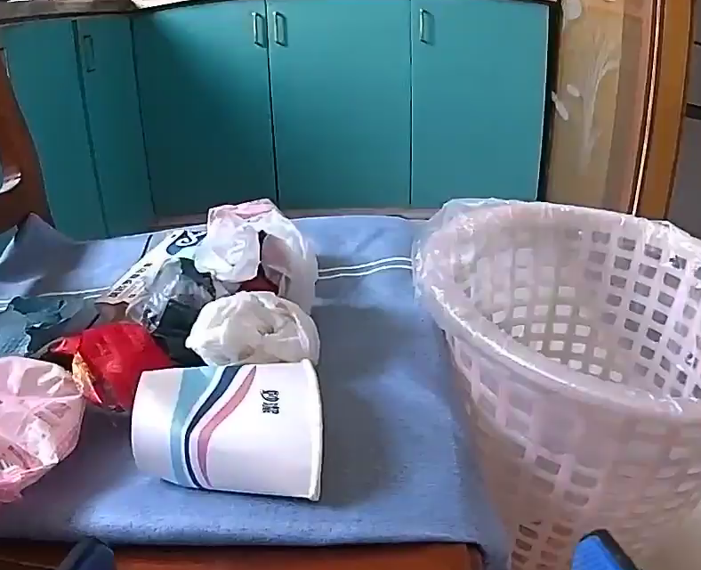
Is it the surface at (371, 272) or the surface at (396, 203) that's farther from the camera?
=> The surface at (396, 203)
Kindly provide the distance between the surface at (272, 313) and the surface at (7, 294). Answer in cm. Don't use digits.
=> Thirty-four centimetres
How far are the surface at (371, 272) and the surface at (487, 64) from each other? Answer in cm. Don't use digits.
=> One hundred thirty-six centimetres
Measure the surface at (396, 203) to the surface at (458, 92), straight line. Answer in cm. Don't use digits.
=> Forty-one centimetres
